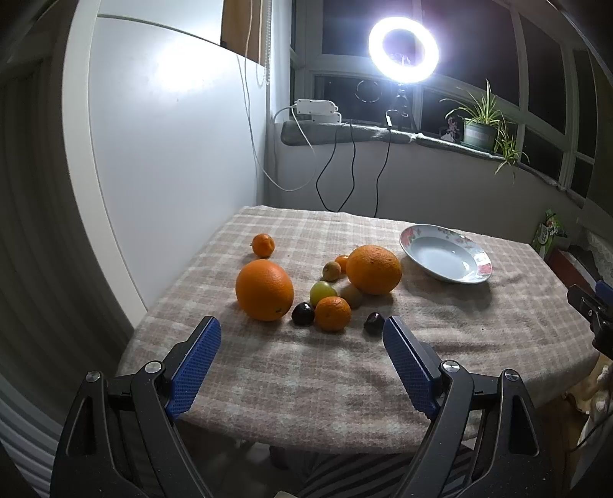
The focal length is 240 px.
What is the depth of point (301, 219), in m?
0.50
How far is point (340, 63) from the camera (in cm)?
106.6
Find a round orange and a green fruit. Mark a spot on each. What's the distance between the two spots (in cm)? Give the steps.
Round orange: pixel (264, 289), depth ≈ 24.0 cm
Green fruit: pixel (322, 289), depth ≈ 27.7 cm
Offset across the image ≈ 6.3 cm
Depth offset = 27.7 - 24.0 = 3.7 cm
Total distance = sqrt(offset across the image^2 + depth offset^2) = sqrt(6.3^2 + 3.7^2) = 7.3 cm
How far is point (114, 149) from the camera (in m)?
0.19
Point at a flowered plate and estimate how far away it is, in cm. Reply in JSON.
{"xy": [448, 254], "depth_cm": 37.7}
